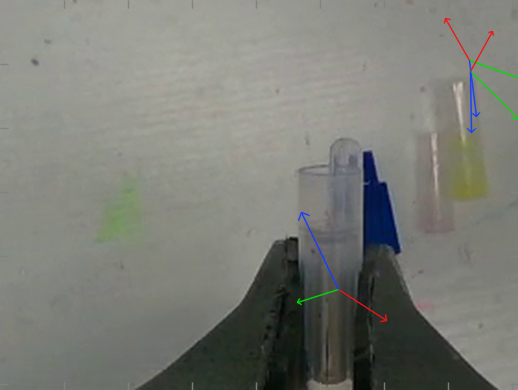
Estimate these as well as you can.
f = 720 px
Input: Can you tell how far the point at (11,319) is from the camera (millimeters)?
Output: Depth: 208 millimetres.
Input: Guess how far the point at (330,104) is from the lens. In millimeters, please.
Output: Close to 229 millimetres.
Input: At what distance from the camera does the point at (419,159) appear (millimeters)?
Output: 234 millimetres, roughly.
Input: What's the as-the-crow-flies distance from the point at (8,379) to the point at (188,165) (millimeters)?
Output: approx 74 millimetres
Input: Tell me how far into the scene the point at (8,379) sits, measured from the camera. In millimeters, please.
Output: I'd say 208 millimetres.
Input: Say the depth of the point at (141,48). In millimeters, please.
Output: Depth: 218 millimetres.
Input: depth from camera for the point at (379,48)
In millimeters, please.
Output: About 233 millimetres from the camera.
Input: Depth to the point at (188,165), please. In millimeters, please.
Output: Around 219 millimetres.
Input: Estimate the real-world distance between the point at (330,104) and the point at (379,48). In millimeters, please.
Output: Around 26 millimetres.
